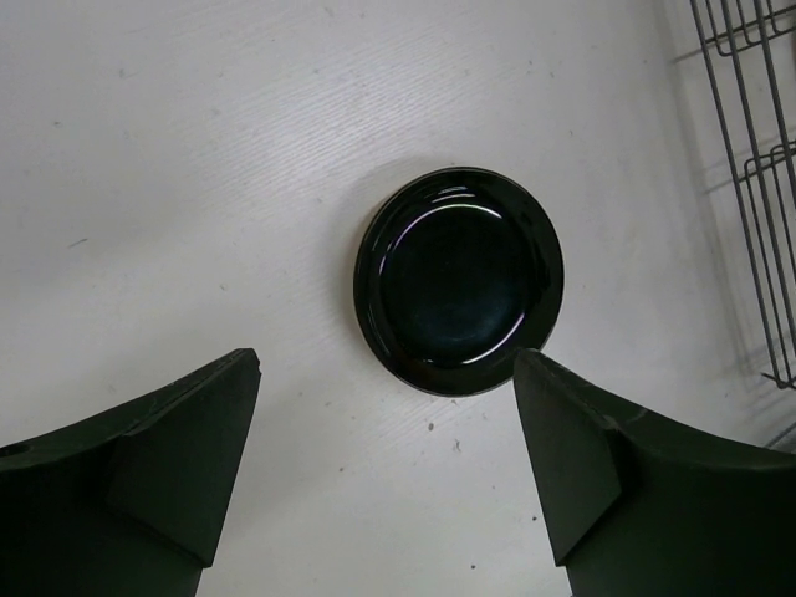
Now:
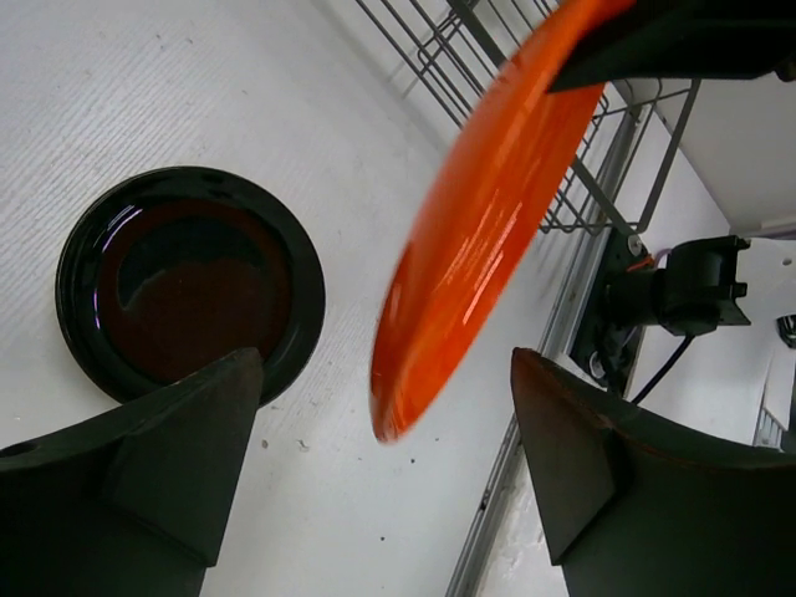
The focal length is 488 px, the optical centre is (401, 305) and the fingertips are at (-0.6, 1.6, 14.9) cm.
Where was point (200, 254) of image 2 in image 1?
[473, 250]
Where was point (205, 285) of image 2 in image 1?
[462, 276]
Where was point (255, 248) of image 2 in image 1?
[515, 268]
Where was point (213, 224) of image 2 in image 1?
[496, 232]
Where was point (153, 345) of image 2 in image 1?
[403, 303]
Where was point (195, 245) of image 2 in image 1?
[473, 242]
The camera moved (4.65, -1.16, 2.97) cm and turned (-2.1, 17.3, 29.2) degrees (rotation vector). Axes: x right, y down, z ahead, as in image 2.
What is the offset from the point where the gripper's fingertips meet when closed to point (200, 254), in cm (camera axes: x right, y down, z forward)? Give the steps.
Match in image 1: (473, 250)
Lens distortion: small
Without the rotation = (473, 250) rotated by (2.1, -17.3, -29.2) degrees = (289, 241)
Disparity in x = 289 - 200 = 89 px
Pixels from centre = 289 - 401 = -112 px
Depth = (focal length * move right - pixels from centre * move ahead) / disparity = (488 * 4.65 - (-112) * 2.97) / 89 = (2269.2 - (-332.64)) / 89 = 2601.84 / 89 = 29.2 cm
Right of the camera = (x - centre x) * depth / focal length = (200 - 401) * 29.2 / 488 = -12.0 cm
Down from the camera = (y - centre y) * depth / focal length = (254 - 305) * 29.2 / 488 = -3.1 cm
From the fingertips = (right, down, depth) - fingertips = (-12.0, -3.1, 29.2) - (-0.6, 1.6, 14.9) = (-11.4, -4.7, 14.3) cm
Between the fingers? no
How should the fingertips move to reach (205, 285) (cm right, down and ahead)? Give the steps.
Match in image 1: (462, 276)
Lens distortion: small
Without the rotation = (462, 276) rotated by (2.1, -17.3, -29.2) degrees = (293, 269)
Disparity in x = 293 - 205 = 88 px
Pixels from centre = 293 - 401 = -108 px
Depth = (focal length * move right - pixels from centre * move ahead) / disparity = (488 * 4.65 - (-108) * 2.97) / 88 = (2269.2 - (-320.76)) / 88 = 2589.96 / 88 = 29.4 cm
Right of the camera = (x - centre x) * depth / focal length = (205 - 401) * 29.4 / 488 = -11.8 cm
Down from the camera = (y - centre y) * depth / focal length = (285 - 305) * 29.4 / 488 = -1.2 cm
From the fingertips = (right, down, depth) - fingertips = (-11.8, -1.2, 29.4) - (-0.6, 1.6, 14.9) = (-11.2, -2.8, 14.5) cm
Between the fingers? no
